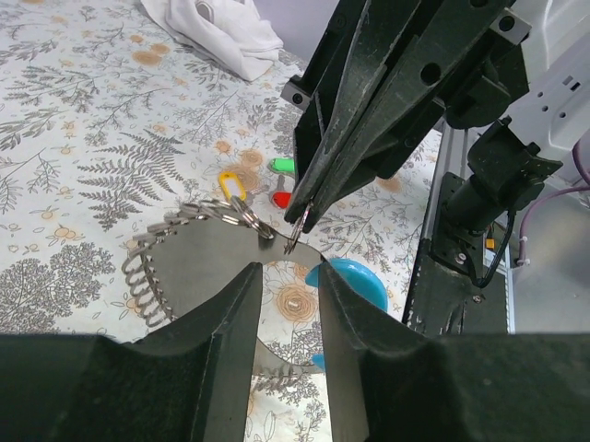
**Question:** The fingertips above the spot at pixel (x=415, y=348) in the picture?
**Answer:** yes

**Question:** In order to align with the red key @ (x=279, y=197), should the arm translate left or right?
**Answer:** left

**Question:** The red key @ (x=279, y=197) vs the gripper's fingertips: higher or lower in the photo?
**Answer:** higher

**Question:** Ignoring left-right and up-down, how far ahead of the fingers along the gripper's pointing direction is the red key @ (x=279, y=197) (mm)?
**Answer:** approximately 216 mm

